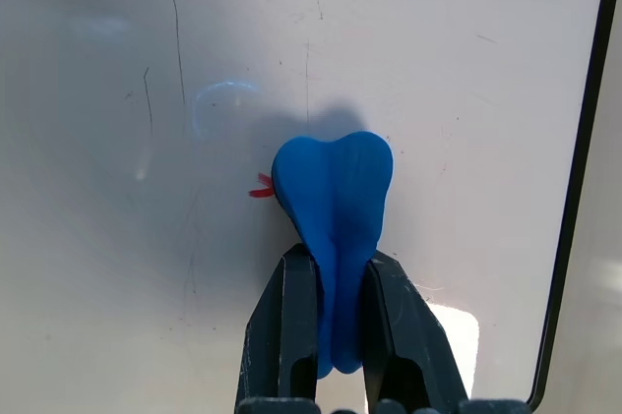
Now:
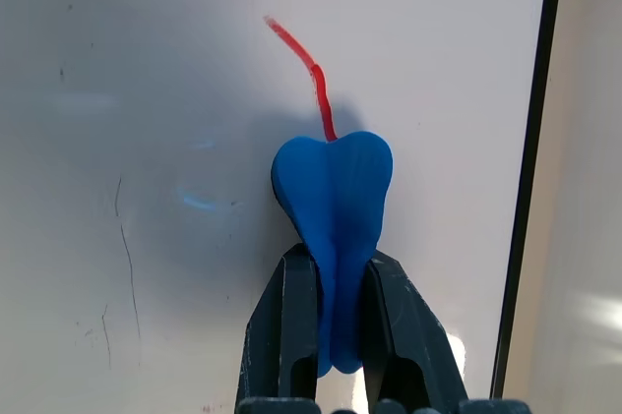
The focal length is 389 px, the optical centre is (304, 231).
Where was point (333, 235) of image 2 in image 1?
moved
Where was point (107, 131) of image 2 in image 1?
out of view
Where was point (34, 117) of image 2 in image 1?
out of view
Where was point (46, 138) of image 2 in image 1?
out of view
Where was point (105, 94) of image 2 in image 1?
out of view
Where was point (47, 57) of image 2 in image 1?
out of view
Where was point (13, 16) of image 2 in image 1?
out of view
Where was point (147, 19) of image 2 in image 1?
out of view
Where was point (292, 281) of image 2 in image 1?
on the gripper
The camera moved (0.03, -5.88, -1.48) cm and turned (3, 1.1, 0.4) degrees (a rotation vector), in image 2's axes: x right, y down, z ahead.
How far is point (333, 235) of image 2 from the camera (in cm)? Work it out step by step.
In image 1: it moved, so can't triangulate
Depth by eye: about 11.2 cm
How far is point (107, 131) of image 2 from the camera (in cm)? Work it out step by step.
In image 1: out of view, so can't triangulate
Depth by eye: about 11.9 cm
